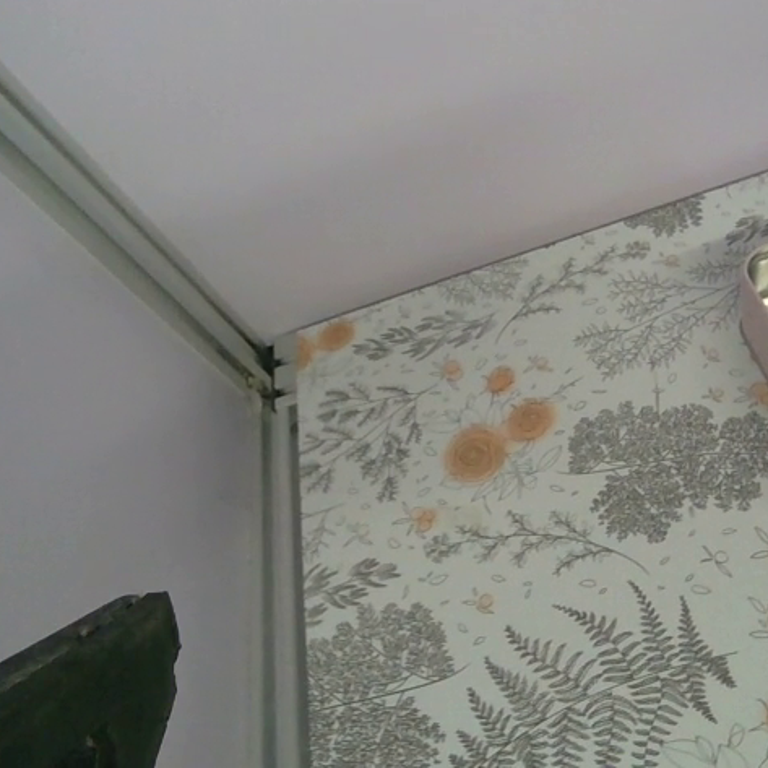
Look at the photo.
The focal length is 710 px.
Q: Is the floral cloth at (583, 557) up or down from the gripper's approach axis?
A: Down.
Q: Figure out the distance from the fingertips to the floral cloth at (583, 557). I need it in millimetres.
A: 309mm.
